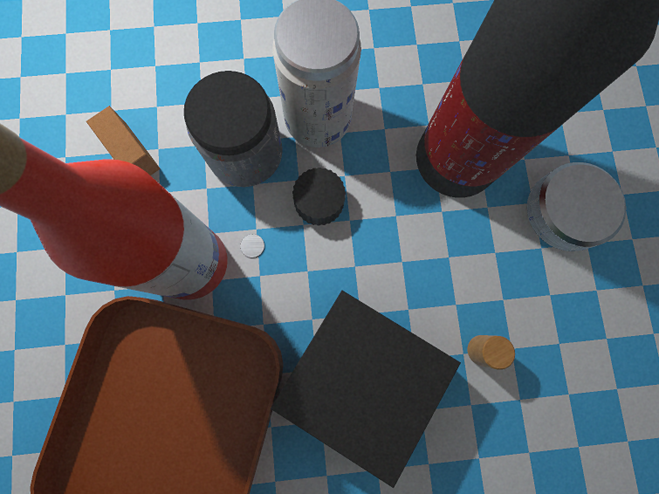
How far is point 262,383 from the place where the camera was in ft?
1.439

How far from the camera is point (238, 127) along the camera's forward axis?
0.381 meters

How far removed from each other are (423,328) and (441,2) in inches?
14.35

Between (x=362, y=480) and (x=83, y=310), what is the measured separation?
314 mm

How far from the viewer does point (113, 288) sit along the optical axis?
1.490 feet

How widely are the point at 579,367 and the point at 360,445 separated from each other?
0.769 feet

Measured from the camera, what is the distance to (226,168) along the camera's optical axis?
0.416m

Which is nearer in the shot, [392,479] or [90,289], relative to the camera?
[392,479]

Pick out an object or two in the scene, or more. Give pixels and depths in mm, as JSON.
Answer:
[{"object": "can", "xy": [576, 207], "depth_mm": 441}, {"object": "cylinder", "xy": [491, 352], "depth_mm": 407}, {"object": "jar", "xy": [317, 68], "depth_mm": 341}]

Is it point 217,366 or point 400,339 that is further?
point 217,366

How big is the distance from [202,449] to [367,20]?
47.7 centimetres

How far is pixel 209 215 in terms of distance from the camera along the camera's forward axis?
0.469m

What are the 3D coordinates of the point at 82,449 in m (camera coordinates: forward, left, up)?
(0.425, 0.228, -0.187)

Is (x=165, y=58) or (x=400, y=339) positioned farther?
(x=165, y=58)

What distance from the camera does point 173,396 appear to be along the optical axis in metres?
0.435

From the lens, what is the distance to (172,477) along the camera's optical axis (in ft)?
1.387

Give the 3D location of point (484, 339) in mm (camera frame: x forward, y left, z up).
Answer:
(418, -141, -84)

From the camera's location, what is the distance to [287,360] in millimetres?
446
